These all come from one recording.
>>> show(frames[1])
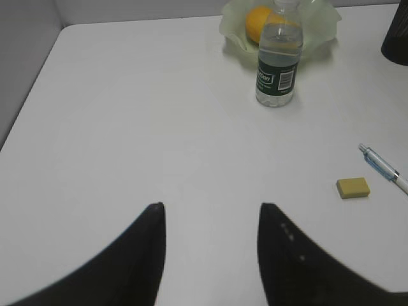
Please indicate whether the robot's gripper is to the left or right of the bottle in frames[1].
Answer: left
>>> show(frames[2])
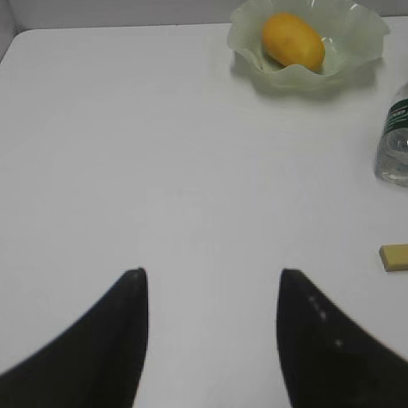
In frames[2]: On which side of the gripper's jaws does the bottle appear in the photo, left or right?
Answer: right
